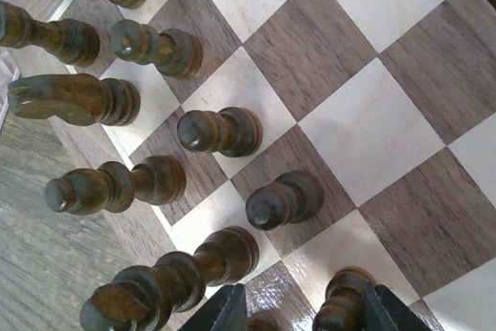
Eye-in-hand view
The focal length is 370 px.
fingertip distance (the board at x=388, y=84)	6.3 centimetres.
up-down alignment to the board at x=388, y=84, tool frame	5.0 centimetres up.
